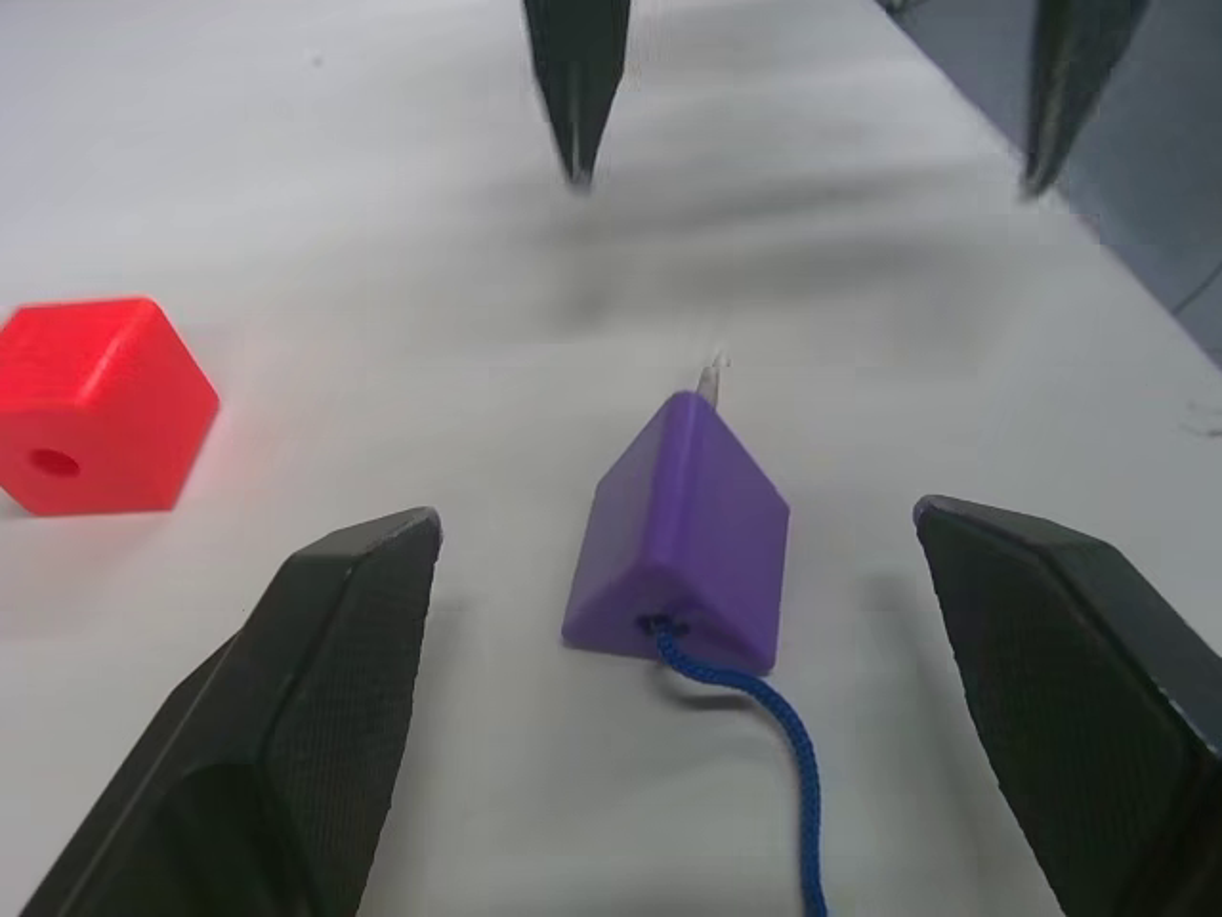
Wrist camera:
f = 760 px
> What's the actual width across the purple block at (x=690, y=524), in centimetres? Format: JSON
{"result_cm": 2.9}
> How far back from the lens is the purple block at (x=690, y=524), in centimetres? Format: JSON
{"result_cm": 9.4}
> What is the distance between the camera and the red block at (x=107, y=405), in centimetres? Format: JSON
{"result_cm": 12.4}
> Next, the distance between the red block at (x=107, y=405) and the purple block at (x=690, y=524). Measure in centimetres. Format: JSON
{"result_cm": 9.9}
